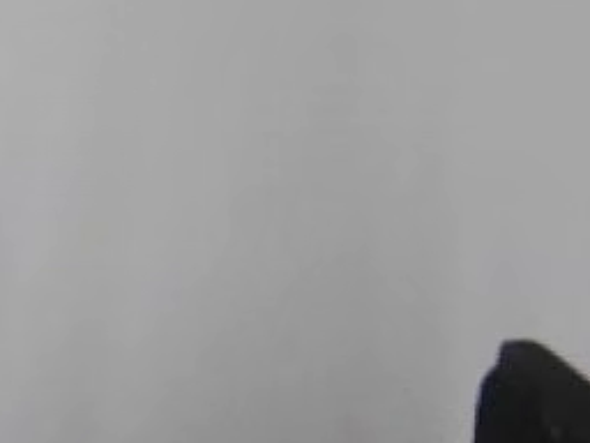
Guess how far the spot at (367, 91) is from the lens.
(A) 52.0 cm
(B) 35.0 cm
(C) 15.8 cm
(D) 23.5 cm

(B) 35.0 cm

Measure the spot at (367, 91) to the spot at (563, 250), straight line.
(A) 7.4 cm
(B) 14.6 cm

(A) 7.4 cm

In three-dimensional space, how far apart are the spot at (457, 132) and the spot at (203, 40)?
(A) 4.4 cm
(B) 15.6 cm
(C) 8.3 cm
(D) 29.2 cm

(C) 8.3 cm

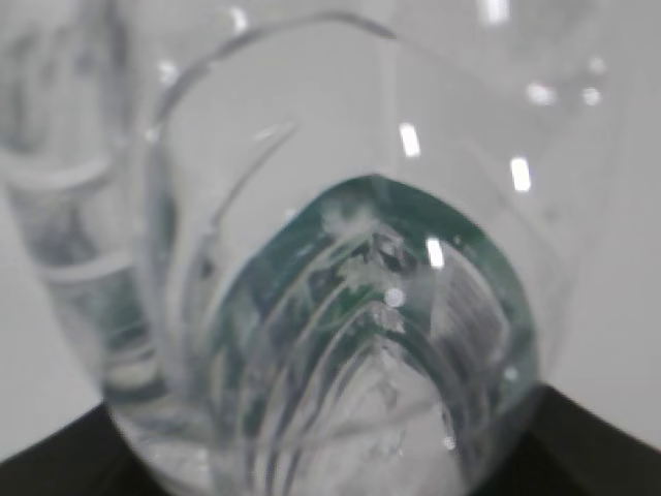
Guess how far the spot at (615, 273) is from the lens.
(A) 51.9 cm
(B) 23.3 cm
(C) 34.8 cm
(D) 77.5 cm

(B) 23.3 cm

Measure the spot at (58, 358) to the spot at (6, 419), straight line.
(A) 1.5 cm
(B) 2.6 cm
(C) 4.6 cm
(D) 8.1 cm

(C) 4.6 cm

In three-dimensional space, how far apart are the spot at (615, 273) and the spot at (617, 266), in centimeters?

0.3 cm.

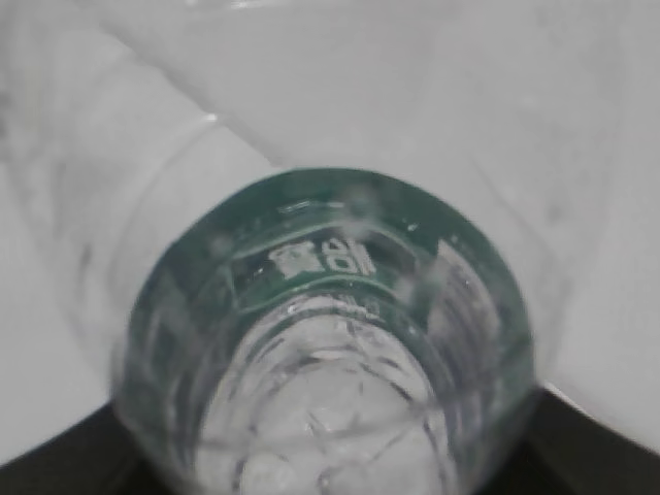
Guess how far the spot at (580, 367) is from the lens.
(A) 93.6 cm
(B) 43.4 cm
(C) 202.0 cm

(B) 43.4 cm

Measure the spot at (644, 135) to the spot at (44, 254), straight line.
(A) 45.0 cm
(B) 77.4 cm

(A) 45.0 cm

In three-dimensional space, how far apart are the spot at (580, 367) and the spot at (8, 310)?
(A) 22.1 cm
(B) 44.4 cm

(B) 44.4 cm

